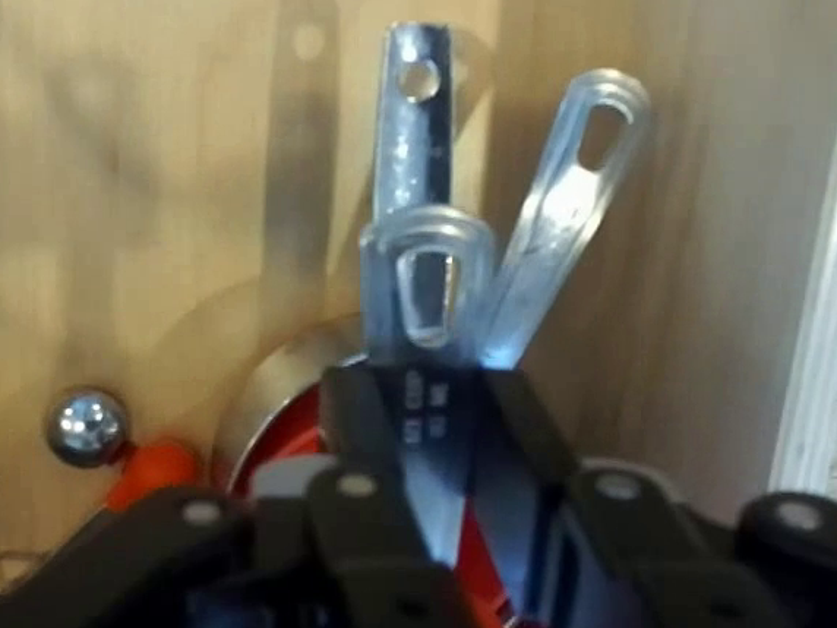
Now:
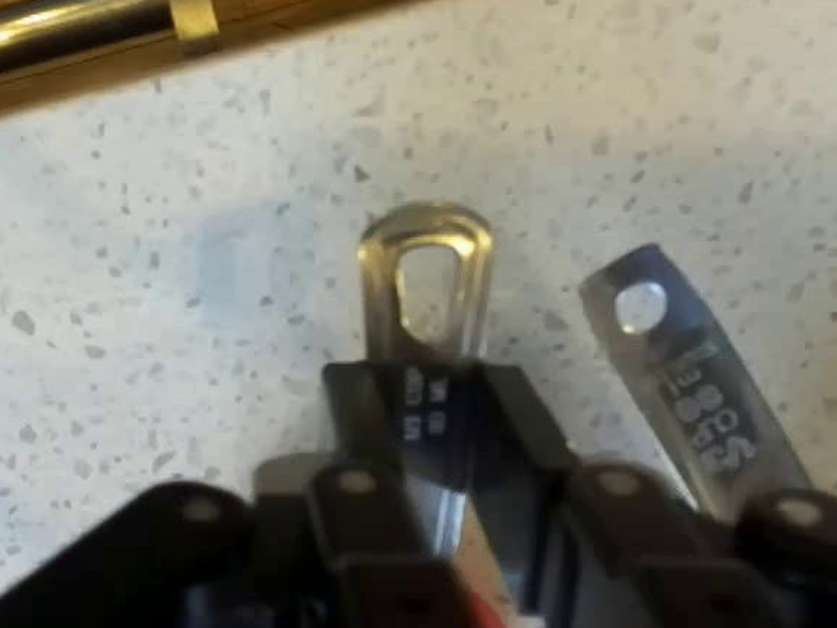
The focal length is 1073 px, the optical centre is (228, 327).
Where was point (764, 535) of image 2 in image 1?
on the gripper
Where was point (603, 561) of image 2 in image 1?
on the gripper
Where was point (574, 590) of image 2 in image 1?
on the gripper
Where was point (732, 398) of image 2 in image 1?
out of view
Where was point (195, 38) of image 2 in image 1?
out of view
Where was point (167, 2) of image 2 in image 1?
out of view
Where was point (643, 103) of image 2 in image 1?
out of view
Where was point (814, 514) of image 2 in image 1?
on the gripper
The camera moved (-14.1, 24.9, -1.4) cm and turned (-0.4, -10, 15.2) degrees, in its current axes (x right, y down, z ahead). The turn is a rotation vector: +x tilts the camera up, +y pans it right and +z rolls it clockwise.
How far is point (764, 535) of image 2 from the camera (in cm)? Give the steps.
Same point in image 1: it moves with the camera, so can't triangulate
Depth by eye ≈ 11.8 cm
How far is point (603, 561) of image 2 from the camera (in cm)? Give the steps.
Same point in image 1: it moves with the camera, so can't triangulate
Depth by eye ≈ 11.3 cm
